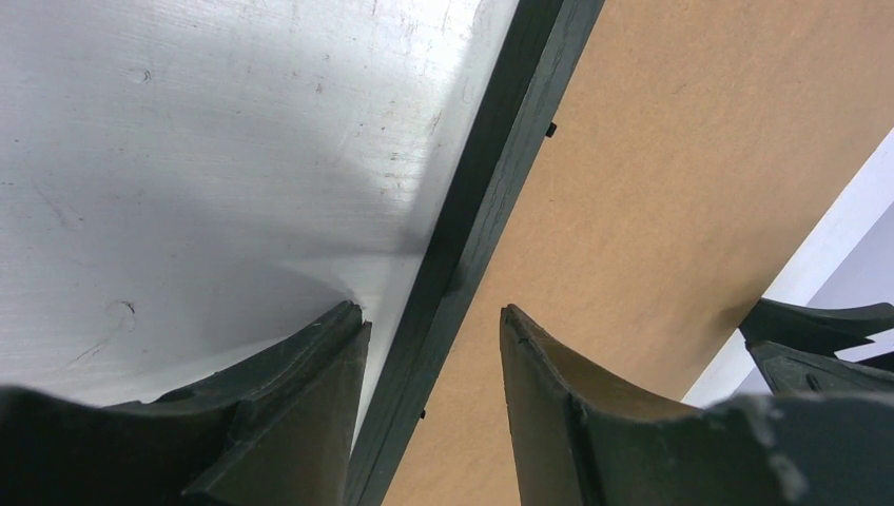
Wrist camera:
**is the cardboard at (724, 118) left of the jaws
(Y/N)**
N

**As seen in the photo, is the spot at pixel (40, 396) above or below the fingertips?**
Below

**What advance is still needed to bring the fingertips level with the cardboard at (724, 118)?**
About 3.6in

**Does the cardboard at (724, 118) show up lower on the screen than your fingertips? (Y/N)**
N

